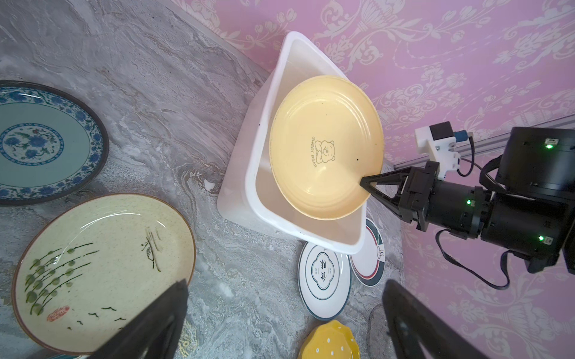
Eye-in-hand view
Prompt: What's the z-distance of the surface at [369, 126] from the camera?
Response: Maybe 33.0 cm.

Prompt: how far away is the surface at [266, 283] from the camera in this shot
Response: About 40.5 cm.

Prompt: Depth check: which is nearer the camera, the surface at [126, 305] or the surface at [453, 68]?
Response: The surface at [126, 305] is the nearer one.

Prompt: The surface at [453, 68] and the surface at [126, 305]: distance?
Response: Best guess: 77.6 cm.

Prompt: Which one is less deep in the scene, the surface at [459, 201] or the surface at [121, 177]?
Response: The surface at [459, 201] is nearer the lens.

